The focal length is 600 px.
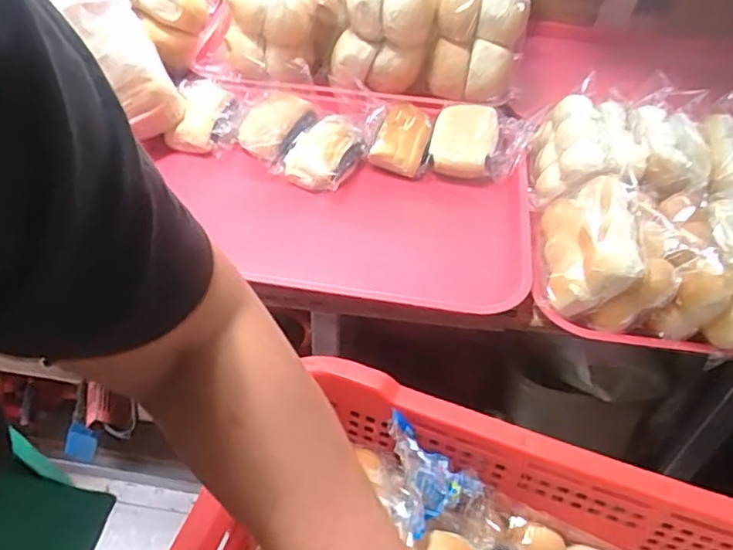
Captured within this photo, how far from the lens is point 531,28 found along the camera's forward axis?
0.986 m

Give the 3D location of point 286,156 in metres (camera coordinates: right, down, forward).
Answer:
(-0.084, -0.124, 0.621)

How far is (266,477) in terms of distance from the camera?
0.287m

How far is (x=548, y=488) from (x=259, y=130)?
0.455m

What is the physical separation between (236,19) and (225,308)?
0.548 metres

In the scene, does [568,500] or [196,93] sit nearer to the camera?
[568,500]

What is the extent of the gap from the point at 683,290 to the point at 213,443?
383 millimetres

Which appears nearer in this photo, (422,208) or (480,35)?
(422,208)

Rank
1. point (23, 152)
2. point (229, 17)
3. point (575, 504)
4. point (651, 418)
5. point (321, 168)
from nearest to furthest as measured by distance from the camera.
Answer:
point (23, 152) < point (575, 504) < point (321, 168) < point (229, 17) < point (651, 418)

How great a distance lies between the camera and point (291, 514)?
0.940 feet

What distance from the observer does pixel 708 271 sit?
461 mm

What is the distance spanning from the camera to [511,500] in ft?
1.655

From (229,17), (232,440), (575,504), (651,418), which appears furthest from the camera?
(651,418)

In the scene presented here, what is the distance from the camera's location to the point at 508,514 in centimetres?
50.6

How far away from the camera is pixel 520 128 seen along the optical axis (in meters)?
0.693

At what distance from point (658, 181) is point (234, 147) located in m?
0.435

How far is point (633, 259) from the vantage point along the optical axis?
0.478 meters

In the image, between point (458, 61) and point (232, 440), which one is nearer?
point (232, 440)

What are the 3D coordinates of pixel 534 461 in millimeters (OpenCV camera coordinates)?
(132, 146, 466)

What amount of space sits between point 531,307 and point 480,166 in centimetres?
17.8

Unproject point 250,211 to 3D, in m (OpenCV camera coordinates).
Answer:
(-0.119, -0.065, 0.611)

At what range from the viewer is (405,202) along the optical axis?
2.085ft

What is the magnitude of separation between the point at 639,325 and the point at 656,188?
0.152 metres
